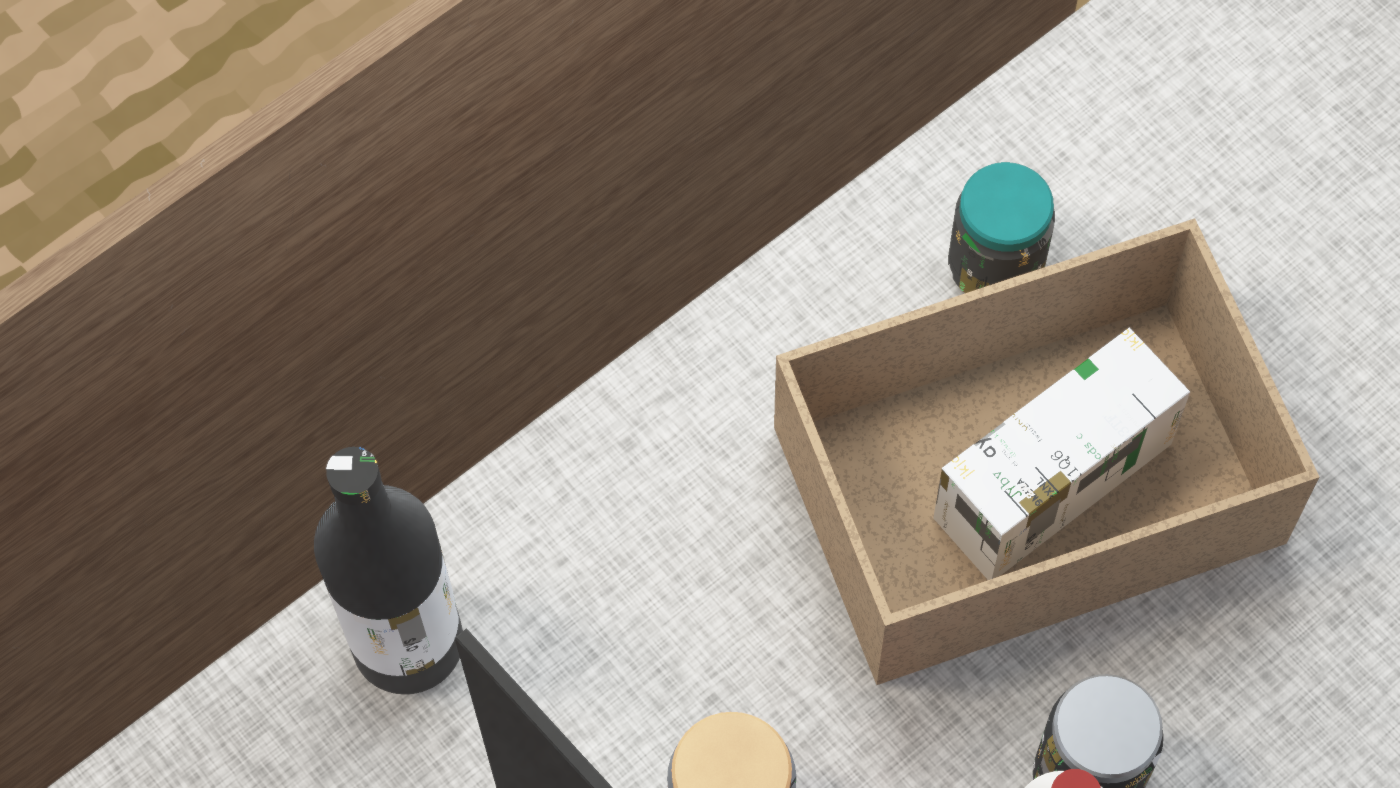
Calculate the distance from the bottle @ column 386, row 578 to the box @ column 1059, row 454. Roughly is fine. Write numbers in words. forty-six centimetres
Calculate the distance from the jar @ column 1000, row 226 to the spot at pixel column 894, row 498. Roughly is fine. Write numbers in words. twenty centimetres
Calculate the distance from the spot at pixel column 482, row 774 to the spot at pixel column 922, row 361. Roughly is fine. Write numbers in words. forty-one centimetres
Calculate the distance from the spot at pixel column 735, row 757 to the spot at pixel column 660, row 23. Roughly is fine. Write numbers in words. sixty-three centimetres
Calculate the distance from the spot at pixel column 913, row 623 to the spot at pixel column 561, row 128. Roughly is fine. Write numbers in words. fifty-five centimetres
